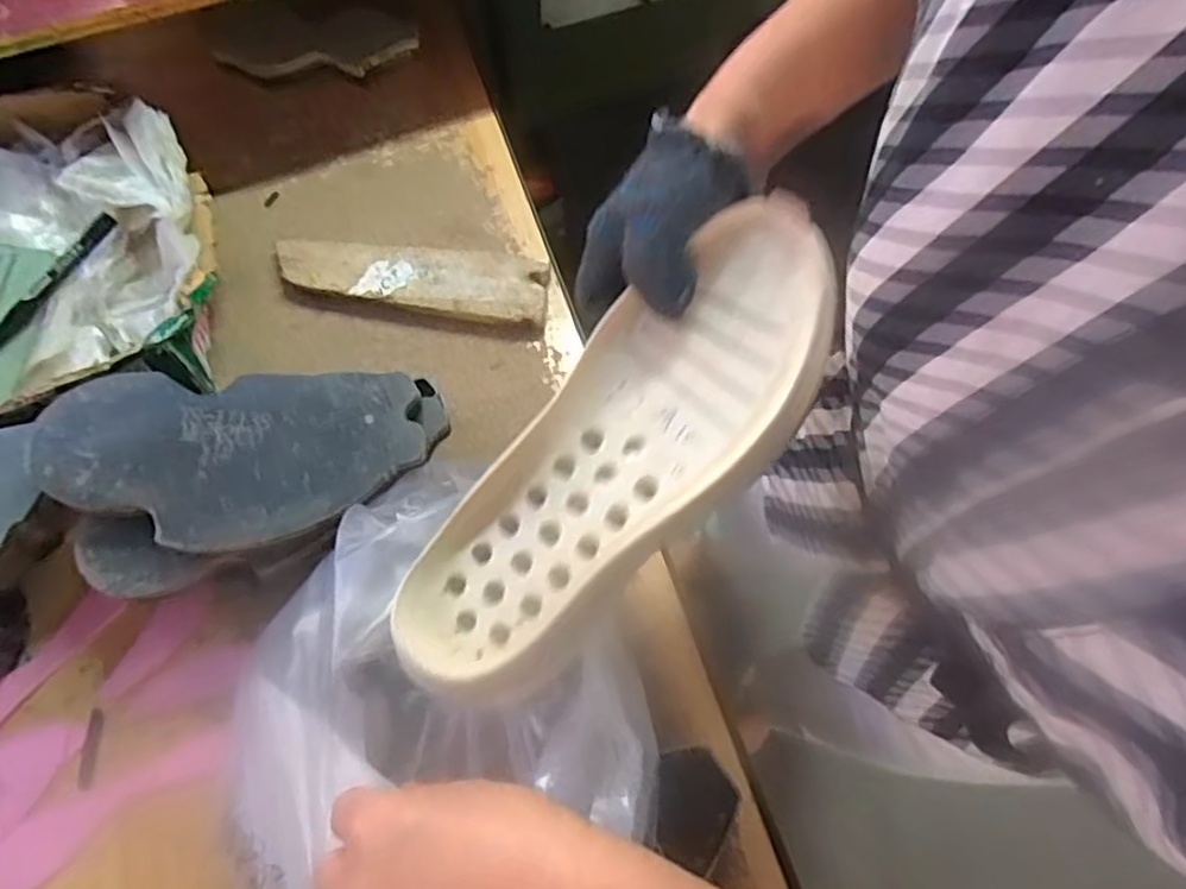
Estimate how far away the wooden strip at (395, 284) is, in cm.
65.5
